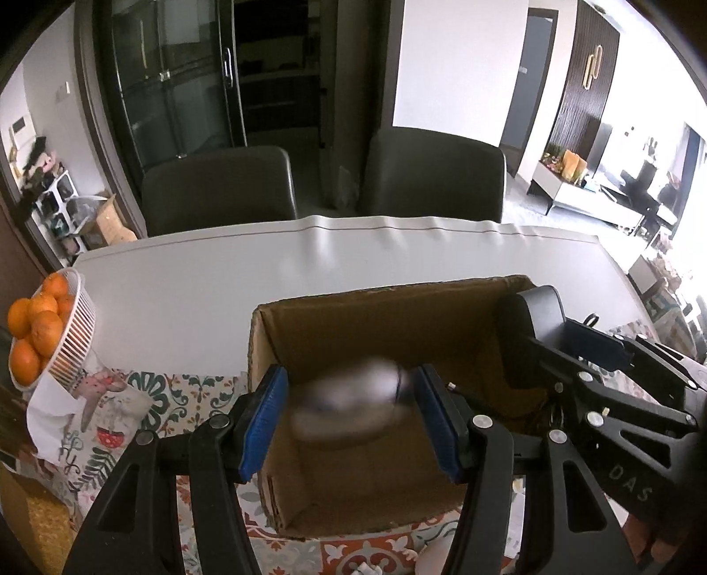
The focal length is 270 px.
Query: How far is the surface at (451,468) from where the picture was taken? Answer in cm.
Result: Looks like 6.5 centimeters.
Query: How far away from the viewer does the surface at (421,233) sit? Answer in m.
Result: The depth is 0.477 meters.
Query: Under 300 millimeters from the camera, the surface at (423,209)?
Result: nope
